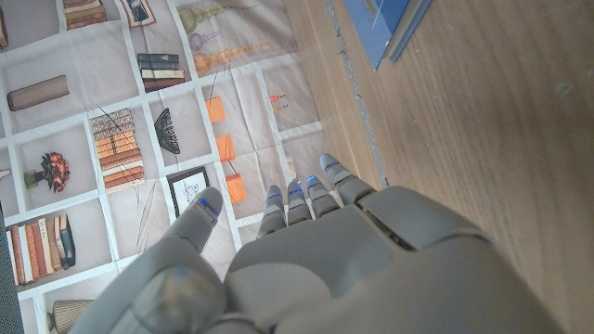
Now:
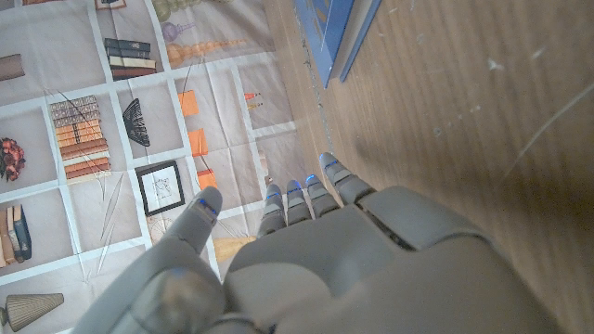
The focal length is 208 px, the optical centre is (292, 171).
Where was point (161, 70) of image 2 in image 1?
[189, 79]
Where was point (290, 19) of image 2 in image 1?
[319, 12]
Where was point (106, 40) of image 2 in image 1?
[138, 55]
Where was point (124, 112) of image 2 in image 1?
[156, 122]
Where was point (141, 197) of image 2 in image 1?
[173, 203]
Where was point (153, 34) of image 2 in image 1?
[181, 46]
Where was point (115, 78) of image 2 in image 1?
[147, 90]
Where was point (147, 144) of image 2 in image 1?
[177, 151]
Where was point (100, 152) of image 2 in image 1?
[135, 161]
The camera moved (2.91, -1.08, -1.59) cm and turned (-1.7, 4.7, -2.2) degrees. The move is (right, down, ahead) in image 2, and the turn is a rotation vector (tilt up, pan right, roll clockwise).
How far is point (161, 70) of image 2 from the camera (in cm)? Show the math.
Match in image 1: (189, 79)
Lens distortion: small, but non-square pixels can throw off triangulation
Depth ≈ 52.1 cm
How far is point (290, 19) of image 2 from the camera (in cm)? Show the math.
Match in image 1: (319, 12)
Lens distortion: small, but non-square pixels can throw off triangulation
Depth ≈ 33.9 cm
